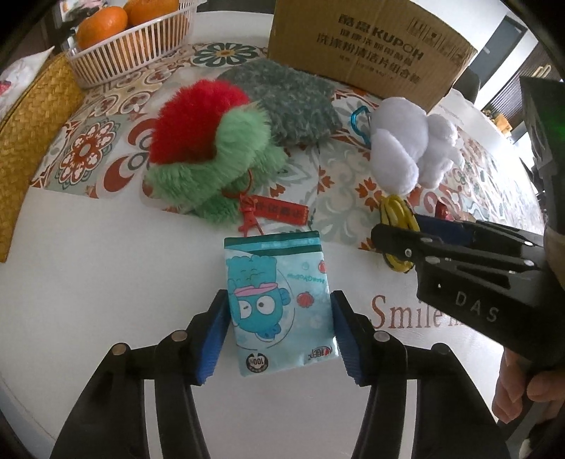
Prompt: If you measured from the camera, how much farther would the point at (343, 90) be than the point at (266, 423)? Round it.
Response: 11 cm.

Prompt: If you measured from the camera, how much farther would the point at (343, 250) be than the point at (303, 391)? Round it.
Response: 3 cm.

Prompt: If you measured from the camera, how much farther would the point at (229, 357) be than the point at (378, 352)? Round it.
Response: 5 cm.

